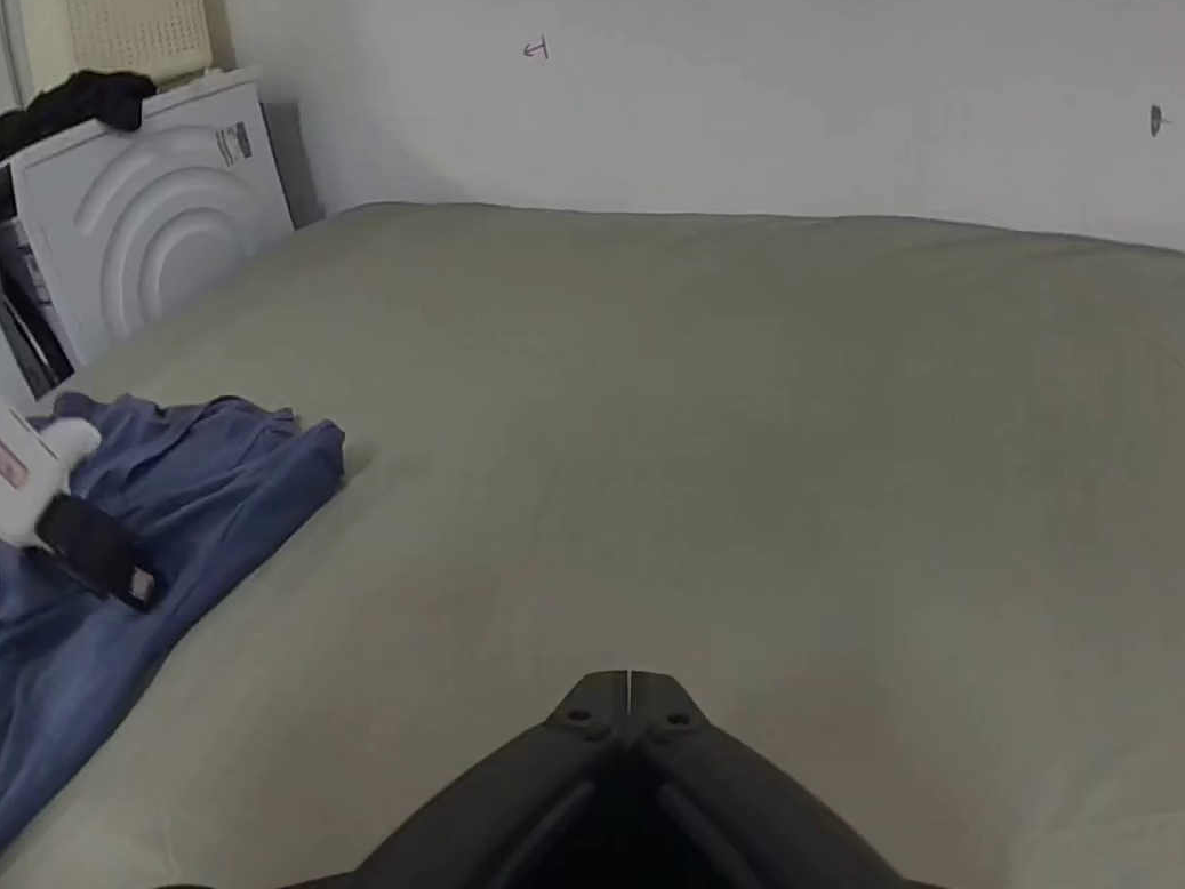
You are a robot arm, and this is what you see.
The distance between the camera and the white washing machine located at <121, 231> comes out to 33.7 inches.
